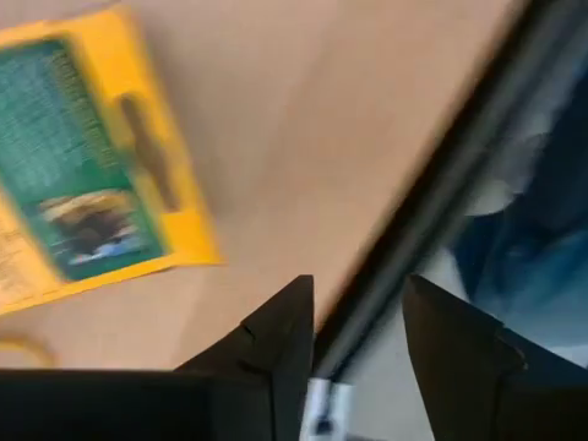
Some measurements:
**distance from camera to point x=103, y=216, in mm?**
About 112 mm from the camera.

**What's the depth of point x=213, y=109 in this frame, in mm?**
Maybe 117 mm.

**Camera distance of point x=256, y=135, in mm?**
122 mm, roughly.

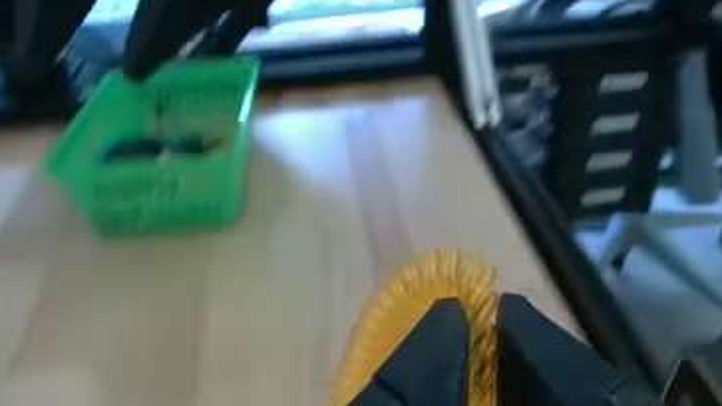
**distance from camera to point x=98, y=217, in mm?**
About 406 mm from the camera.

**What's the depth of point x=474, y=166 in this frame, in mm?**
Maybe 462 mm.

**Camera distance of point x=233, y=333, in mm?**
338 mm, roughly.

